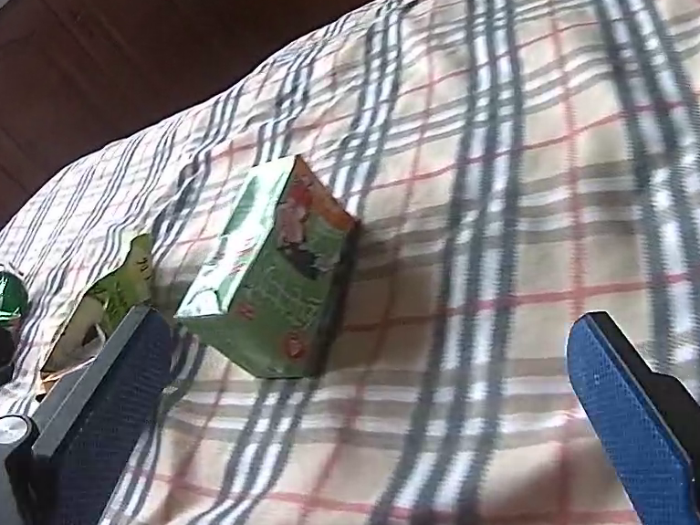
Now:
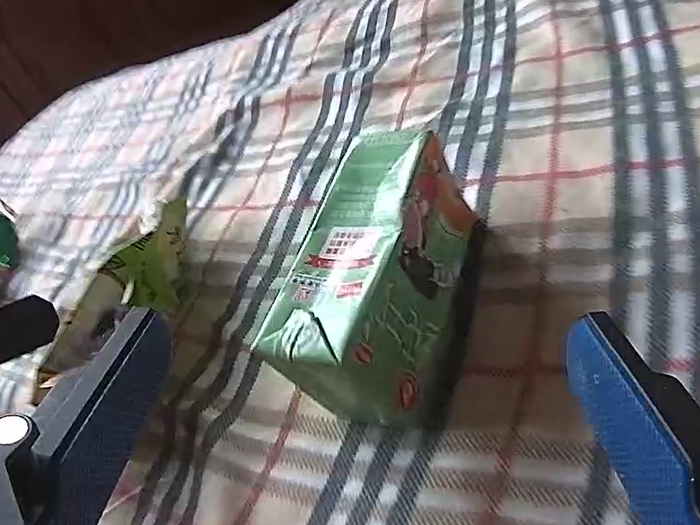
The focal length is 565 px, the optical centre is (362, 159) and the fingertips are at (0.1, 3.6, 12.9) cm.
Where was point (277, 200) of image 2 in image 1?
[222, 230]
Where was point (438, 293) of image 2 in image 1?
[319, 275]
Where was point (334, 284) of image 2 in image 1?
[228, 268]
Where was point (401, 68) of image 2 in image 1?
[314, 113]
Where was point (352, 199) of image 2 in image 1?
[247, 211]
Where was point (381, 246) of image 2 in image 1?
[260, 239]
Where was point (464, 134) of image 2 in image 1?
[354, 158]
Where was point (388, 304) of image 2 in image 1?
[270, 280]
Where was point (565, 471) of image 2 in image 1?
[402, 392]
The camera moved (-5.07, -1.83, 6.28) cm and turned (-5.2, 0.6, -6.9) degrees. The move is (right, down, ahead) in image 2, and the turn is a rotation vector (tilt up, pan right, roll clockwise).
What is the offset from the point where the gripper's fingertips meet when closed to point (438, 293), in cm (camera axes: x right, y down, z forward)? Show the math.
Same point in image 1: (319, 275)
Lens distortion: small
Corrected for the turn = (319, 275) rotated by (5.2, -0.6, 6.9) degrees = (303, 216)
Disparity in x = 303 - 438 = -135 px
Pixels from centre = 303 - 362 = -59 px
Depth = (focal length * move right - pixels from centre * move ahead) / disparity = (565 * (-5.07) - (-59) * 6.28) / (-135) = (-2864.55 - (-370.52)) / (-135) = -2494.03 / (-135) = 18.5 cm
Right of the camera = (x - centre x) * depth / focal length = (438 - 362) * 18.5 / 565 = 2.5 cm
Down from the camera = (y - centre y) * depth / focal length = (293 - 159) * 18.5 / 565 = 4.4 cm
Offset = (right, down, depth) - fingertips = (2.5, 4.4, 18.5) - (0.1, 3.6, 12.9) = (2.4, 0.8, 5.6) cm
Between the fingers? no
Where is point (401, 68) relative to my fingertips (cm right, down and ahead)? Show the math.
Same point in image 1: (314, 113)
Lens distortion: small
Corrected for the turn = (314, 113) rotated by (5.2, -0.6, 6.9) degrees = (316, 55)
Disparity in x = 316 - 401 = -85 px
Pixels from centre = 316 - 362 = -46 px
Depth = (focal length * move right - pixels from centre * move ahead) / disparity = (565 * (-5.07) - (-46) * 6.28) / (-85) = (-2864.55 - (-288.88)) / (-85) = -2575.67 / (-85) = 30.3 cm
Right of the camera = (x - centre x) * depth / focal length = (401 - 362) * 30.3 / 565 = 2.1 cm
Down from the camera = (y - centre y) * depth / focal length = (68 - 159) * 30.3 / 565 = -4.9 cm
Offset = (right, down, depth) - fingertips = (2.1, -4.9, 30.3) - (0.1, 3.6, 12.9) = (2.0, -8.5, 17.4) cm
Between the fingers? no
